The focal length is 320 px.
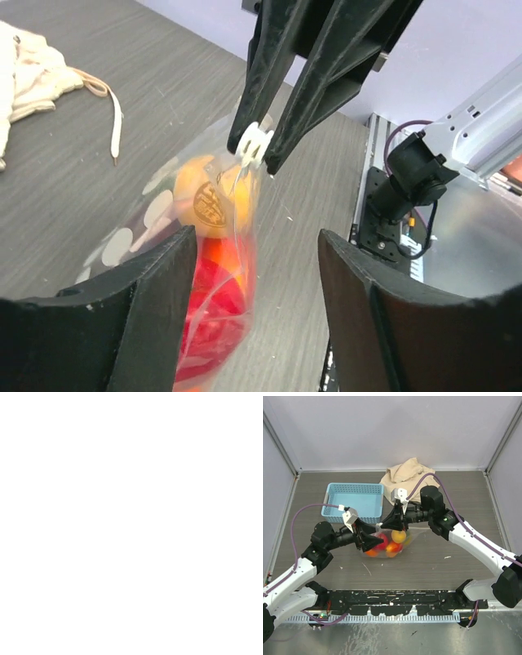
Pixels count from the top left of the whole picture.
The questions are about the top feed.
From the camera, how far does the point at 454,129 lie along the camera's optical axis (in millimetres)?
404

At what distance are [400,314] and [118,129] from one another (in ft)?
1.573

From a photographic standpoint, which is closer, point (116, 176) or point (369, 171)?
point (116, 176)

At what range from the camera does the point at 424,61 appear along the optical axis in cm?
65.3

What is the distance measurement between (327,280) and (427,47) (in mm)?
677

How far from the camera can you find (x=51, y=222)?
0.351 metres

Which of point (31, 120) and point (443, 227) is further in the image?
point (443, 227)

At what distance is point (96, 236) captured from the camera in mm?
359

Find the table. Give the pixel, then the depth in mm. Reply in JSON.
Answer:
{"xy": [155, 123], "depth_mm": 499}

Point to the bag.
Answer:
[204,246]

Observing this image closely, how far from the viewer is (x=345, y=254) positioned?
10.7cm

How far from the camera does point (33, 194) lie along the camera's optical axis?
362 millimetres

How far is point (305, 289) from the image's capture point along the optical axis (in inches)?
16.22

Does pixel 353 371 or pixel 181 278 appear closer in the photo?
pixel 353 371

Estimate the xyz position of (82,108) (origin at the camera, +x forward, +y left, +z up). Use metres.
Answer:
(0.465, 0.262, 0.131)

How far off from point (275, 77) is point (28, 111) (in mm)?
434

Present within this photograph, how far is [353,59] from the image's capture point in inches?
5.15

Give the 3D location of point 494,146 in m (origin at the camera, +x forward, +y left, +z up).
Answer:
(0.690, -0.510, 0.111)

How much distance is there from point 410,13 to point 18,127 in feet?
1.524
